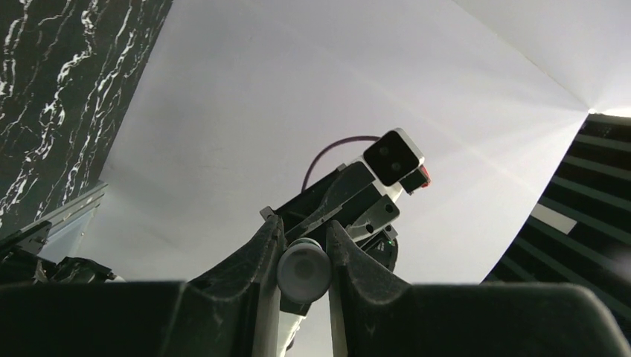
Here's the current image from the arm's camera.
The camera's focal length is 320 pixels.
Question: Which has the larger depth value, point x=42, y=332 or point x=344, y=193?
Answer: Point x=344, y=193

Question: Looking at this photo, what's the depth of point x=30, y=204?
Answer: 48.1 centimeters

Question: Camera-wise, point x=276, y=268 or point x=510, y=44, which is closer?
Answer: Point x=276, y=268

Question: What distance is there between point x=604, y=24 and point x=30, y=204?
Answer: 106.6 centimeters

